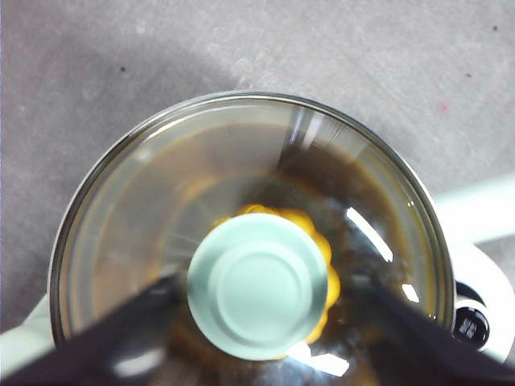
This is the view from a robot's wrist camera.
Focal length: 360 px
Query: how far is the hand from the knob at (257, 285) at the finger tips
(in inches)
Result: 0.8 inches.
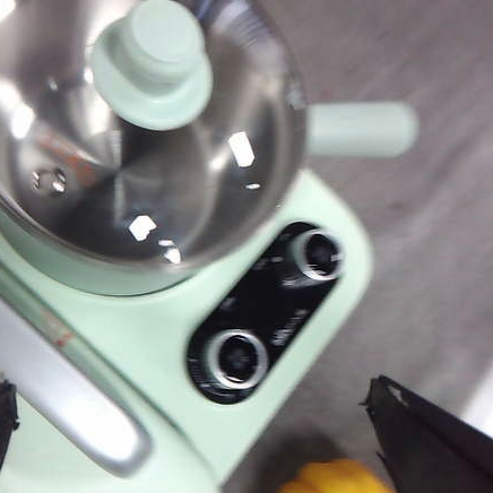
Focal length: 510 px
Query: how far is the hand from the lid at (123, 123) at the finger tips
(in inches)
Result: 5.1 inches.
